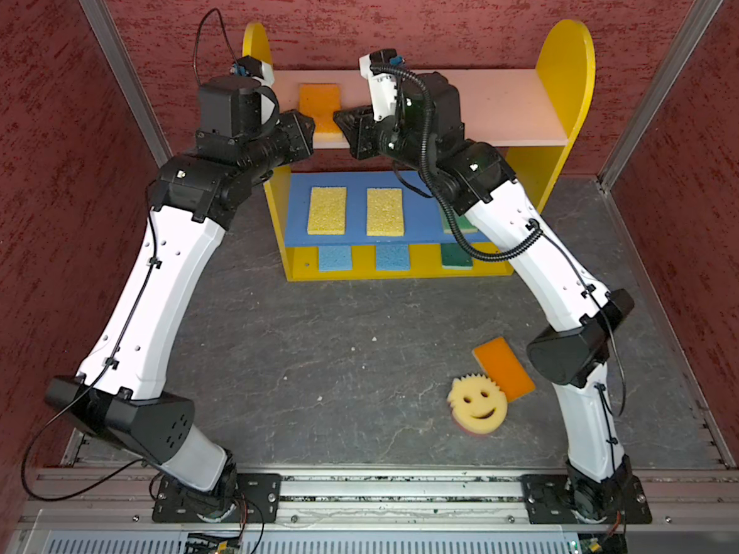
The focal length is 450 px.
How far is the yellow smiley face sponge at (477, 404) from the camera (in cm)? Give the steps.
Actual span ≈ 9.7 cm
Opposite edges: (458, 423), (496, 385)
Apparent span = √((496 − 458)² + (423 − 385)²) = 54 px
Distance from the camera = focal length × actual span ÷ apparent span = 450 × 9.7 ÷ 54 = 80.8 cm
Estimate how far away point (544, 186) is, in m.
0.816
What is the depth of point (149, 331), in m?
0.422
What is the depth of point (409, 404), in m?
0.857
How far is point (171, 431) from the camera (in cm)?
46.2
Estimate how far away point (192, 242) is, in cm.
45.0
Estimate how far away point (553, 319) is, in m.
0.546
